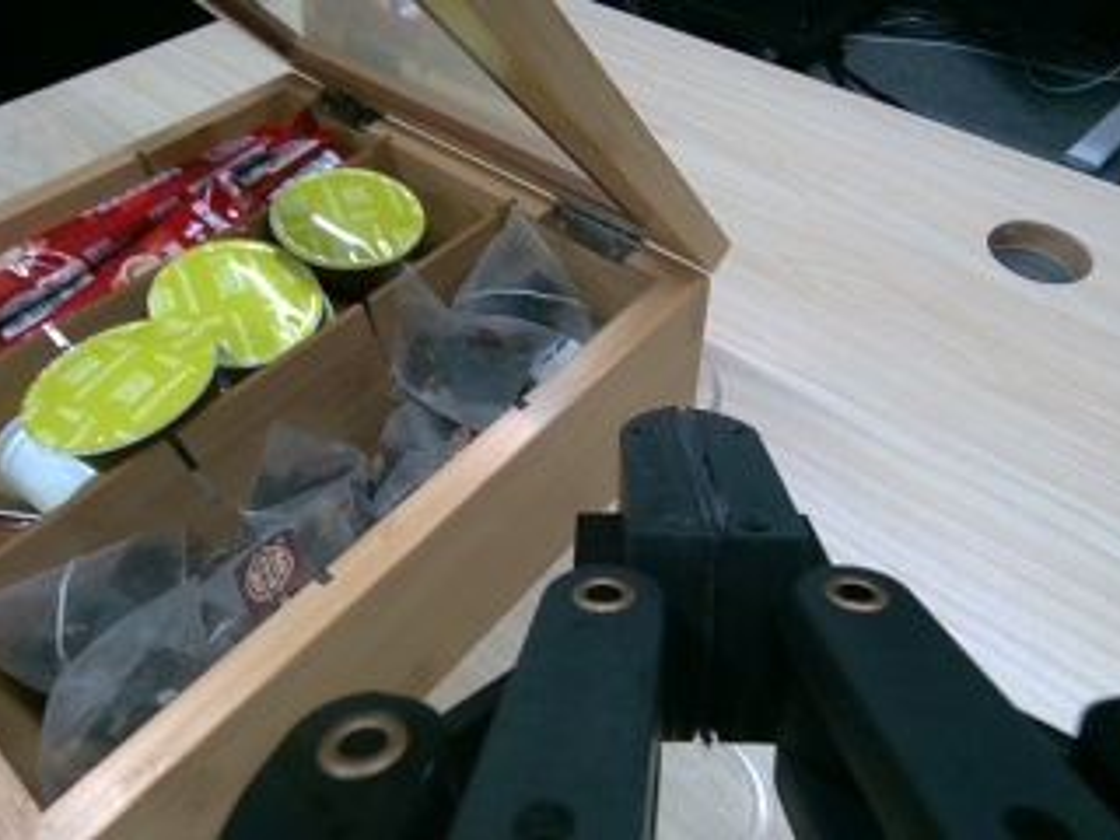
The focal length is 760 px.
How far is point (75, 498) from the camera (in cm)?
19.7
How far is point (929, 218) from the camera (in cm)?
39.7
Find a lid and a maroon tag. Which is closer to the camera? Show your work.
Lid: at (418, 64), depth ≈ 26.9 cm
Maroon tag: at (274, 572), depth ≈ 20.4 cm
Depths: 20.4 < 26.9
Closer: maroon tag
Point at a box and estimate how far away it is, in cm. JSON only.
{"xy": [376, 628], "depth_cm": 19.4}
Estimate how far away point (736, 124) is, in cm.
45.6
